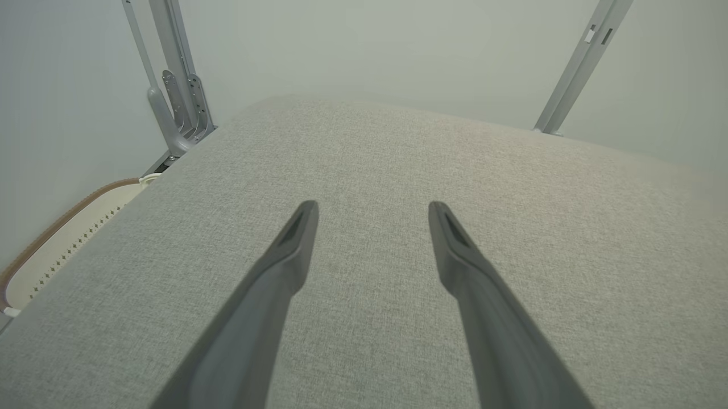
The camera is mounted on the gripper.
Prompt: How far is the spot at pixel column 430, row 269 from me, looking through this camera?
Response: 21.5 centimetres or so.

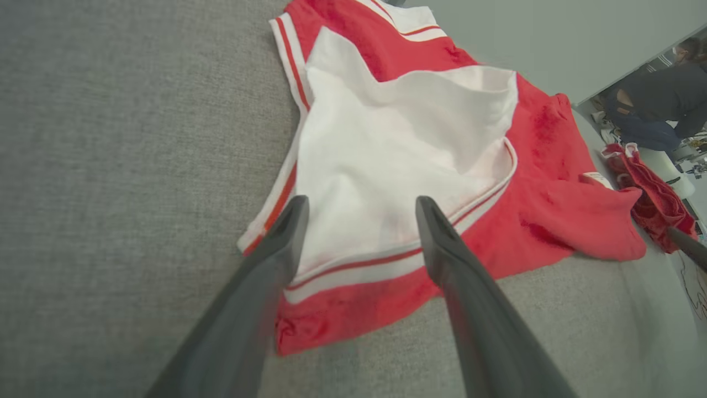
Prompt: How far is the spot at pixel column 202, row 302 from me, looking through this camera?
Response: 9.4 centimetres or so.

